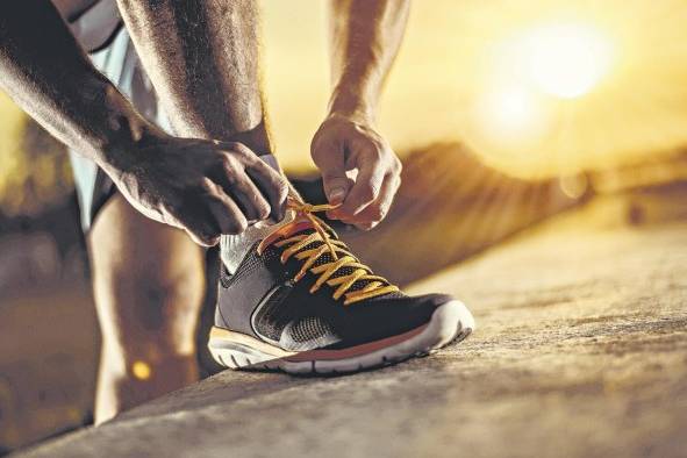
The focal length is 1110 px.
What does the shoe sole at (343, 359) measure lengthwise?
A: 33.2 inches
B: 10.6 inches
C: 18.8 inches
B
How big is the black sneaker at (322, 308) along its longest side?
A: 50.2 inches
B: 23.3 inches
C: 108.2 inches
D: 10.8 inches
D
